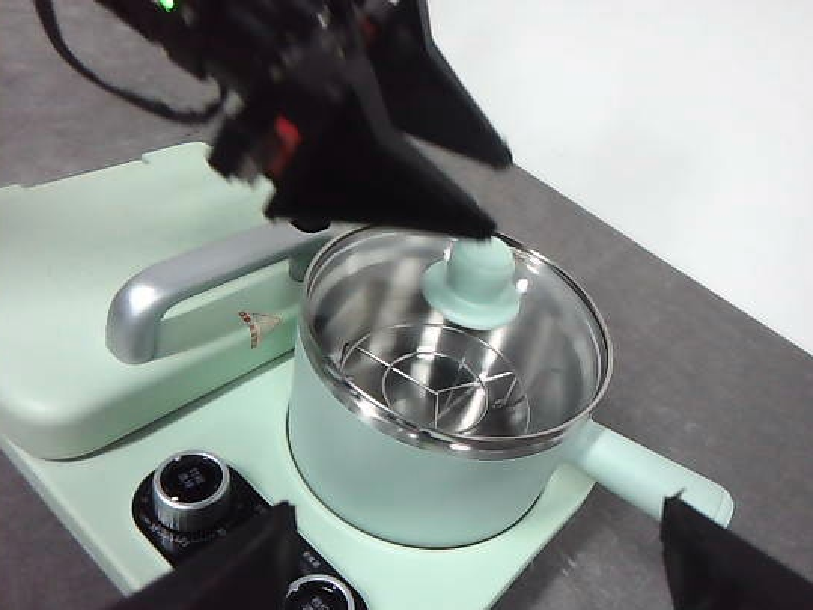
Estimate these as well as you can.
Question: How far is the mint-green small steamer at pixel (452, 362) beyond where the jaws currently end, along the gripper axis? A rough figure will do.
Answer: Close to 27 cm.

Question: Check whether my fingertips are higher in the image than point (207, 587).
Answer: Yes.

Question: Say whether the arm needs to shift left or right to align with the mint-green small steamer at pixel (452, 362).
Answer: Left, that's it.

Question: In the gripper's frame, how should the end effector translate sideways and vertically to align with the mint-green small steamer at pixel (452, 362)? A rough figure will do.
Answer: Shift 2 cm to the left and 7 cm down.

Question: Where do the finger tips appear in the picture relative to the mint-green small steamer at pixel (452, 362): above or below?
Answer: In the picture, the finger tips are below the mint-green small steamer at pixel (452, 362).

